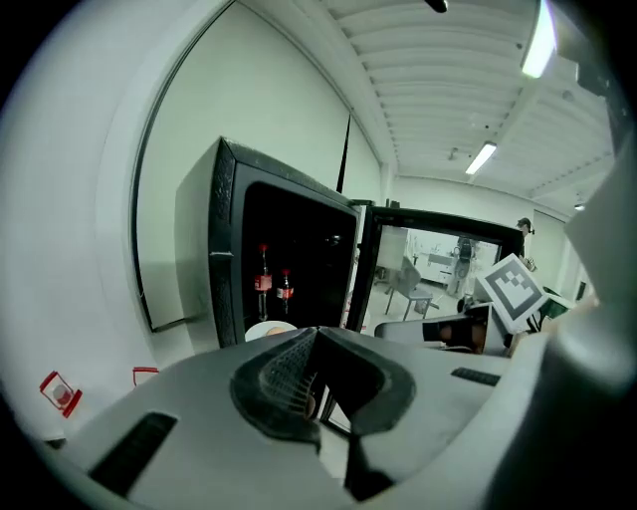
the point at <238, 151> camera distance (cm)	12.1
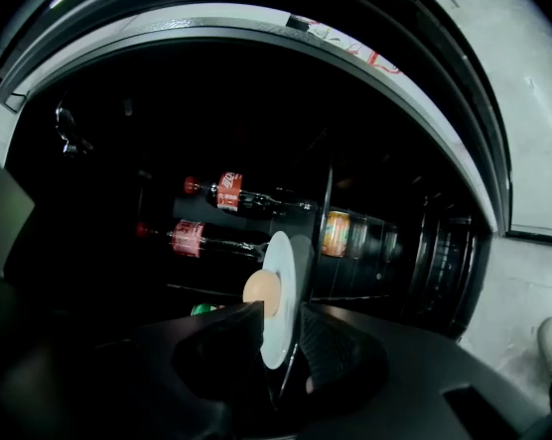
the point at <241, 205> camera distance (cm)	23.2
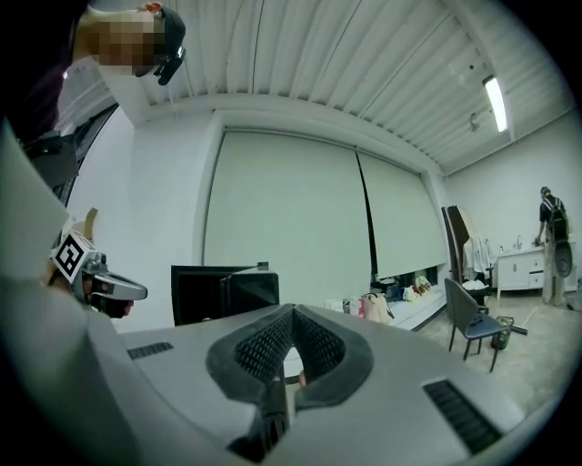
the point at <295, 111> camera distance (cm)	129.9
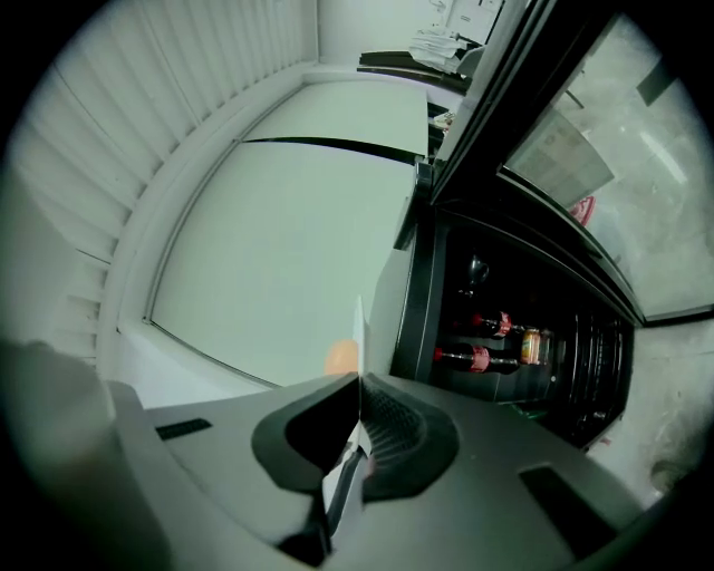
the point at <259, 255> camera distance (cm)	88.8
